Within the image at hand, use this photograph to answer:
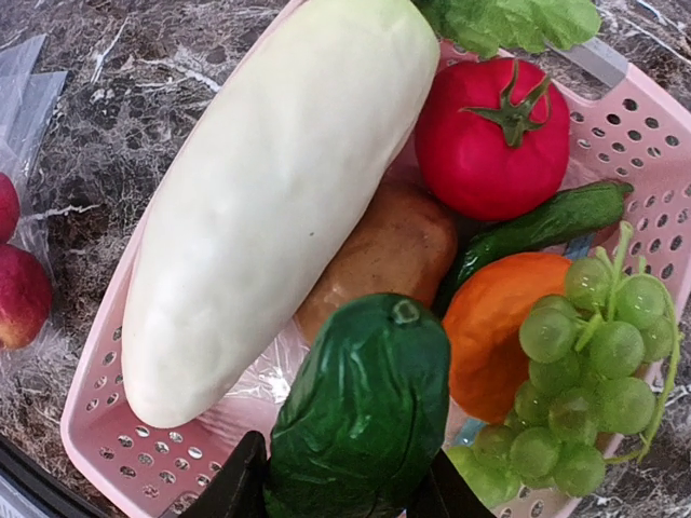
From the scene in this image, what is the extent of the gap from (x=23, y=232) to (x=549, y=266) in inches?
14.66

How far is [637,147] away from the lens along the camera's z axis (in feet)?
0.475

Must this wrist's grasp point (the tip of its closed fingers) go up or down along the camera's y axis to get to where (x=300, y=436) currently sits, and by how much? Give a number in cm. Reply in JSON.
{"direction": "up", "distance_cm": 1.9}

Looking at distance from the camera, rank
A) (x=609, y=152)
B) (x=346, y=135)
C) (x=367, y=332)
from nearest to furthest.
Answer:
1. (x=367, y=332)
2. (x=346, y=135)
3. (x=609, y=152)

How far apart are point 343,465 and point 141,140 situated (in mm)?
250

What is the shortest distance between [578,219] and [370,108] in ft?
0.413

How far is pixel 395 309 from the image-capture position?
0.062m

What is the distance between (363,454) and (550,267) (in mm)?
114

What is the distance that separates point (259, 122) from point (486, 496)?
15.5 centimetres

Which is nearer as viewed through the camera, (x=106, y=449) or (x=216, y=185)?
(x=216, y=185)

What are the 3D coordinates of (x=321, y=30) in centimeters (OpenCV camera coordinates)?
(-0.4, -7.1, 9.9)

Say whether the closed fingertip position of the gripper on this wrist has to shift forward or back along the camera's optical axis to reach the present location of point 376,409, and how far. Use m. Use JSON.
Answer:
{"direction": "back", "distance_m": 0.034}

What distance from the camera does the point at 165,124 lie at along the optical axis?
0.748 feet

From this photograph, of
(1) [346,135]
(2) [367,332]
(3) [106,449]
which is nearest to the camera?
(2) [367,332]

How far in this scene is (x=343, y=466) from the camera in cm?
6.1

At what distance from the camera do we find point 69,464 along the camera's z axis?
8.59 inches

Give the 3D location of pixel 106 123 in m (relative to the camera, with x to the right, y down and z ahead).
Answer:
(-0.177, -0.106, 0.236)

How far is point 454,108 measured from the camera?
14.0 cm

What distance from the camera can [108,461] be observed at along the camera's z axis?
0.137 metres

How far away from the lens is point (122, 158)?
230 millimetres

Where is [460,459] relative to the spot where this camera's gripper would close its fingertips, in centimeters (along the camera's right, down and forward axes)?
(5.0, 2.9, 3.6)

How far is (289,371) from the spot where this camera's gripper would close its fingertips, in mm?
107

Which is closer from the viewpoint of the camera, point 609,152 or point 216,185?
point 216,185

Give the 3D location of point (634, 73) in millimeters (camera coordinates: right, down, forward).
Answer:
(134, -84, 114)

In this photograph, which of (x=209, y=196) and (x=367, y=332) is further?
(x=209, y=196)

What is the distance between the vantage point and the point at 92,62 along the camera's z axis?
0.805 feet
